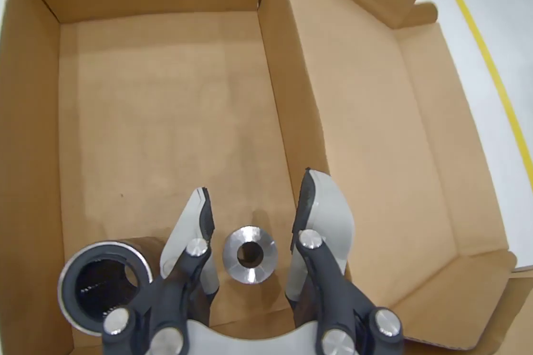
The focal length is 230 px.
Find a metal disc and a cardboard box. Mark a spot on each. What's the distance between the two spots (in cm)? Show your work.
Metal disc: at (254, 272), depth ≈ 15.4 cm
Cardboard box: at (152, 75), depth ≈ 21.7 cm
Gap in the image plane ≈ 19.4 cm
Depth gap = 21.7 − 15.4 = 6.3 cm
Straight-line distance = √(gap in the image plane² + depth gap²) = √(19.4² + 6.3²) = 20.4 cm
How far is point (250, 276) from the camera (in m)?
0.154
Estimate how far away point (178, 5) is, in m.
0.224
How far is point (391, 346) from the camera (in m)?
0.062
